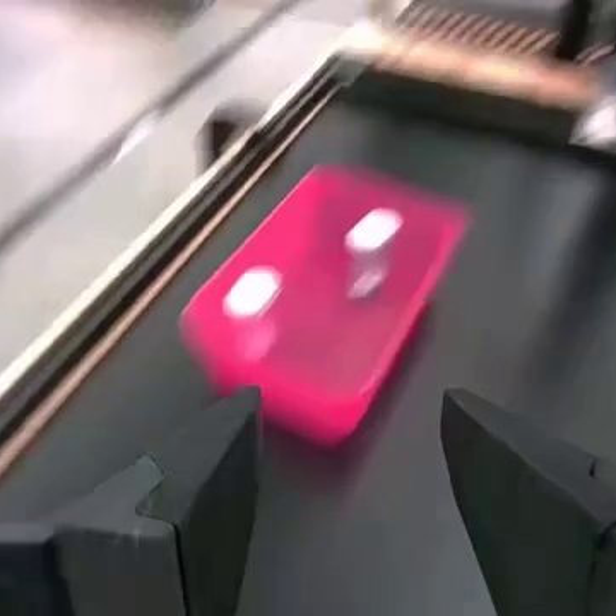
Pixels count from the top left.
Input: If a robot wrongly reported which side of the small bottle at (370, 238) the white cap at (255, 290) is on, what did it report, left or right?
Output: right
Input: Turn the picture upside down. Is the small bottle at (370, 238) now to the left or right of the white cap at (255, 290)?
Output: left
